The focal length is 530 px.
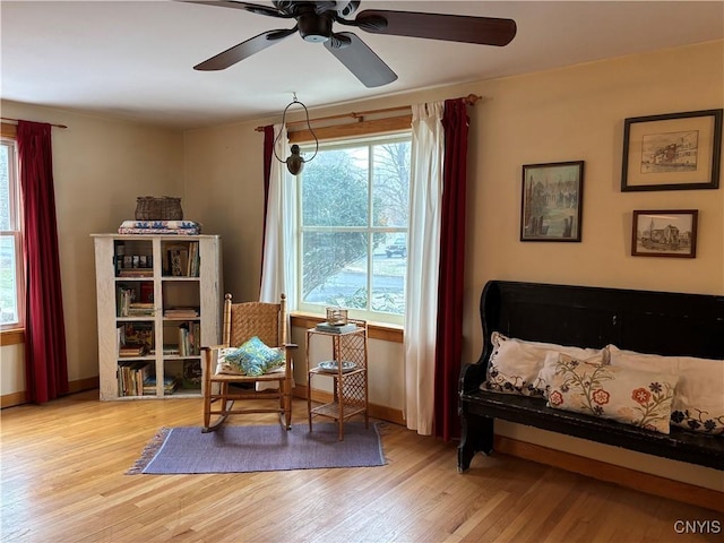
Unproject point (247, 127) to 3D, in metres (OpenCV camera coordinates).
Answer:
(-1.02, -1.29, 4.70)

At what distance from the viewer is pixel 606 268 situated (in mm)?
2924

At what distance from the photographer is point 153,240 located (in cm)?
433

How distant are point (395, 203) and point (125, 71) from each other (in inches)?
76.7

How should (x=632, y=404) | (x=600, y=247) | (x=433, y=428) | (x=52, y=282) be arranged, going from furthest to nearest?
(x=52, y=282) → (x=433, y=428) → (x=600, y=247) → (x=632, y=404)

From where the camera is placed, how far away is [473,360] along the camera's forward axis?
3445mm

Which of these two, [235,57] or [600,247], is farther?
[600,247]

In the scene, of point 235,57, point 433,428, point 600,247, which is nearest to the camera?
point 235,57

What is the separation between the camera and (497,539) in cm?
240

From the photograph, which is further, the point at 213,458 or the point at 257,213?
the point at 257,213

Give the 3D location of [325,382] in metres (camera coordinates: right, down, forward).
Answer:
(-0.30, 0.91, 4.31)

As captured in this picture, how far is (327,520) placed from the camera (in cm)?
254

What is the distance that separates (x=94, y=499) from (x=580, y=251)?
116 inches

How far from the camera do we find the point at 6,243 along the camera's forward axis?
4066mm

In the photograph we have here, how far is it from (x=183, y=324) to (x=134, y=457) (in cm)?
151

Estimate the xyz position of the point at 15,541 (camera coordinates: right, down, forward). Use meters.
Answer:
(-1.55, 1.21, 2.35)

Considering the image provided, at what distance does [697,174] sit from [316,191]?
8.85 feet

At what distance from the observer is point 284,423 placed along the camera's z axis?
377 centimetres

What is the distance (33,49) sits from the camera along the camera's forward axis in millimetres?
2752

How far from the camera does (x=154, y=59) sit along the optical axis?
2904 millimetres

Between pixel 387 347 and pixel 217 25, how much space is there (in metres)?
2.39

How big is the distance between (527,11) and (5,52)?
2.67 meters

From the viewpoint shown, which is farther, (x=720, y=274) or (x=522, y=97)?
(x=522, y=97)
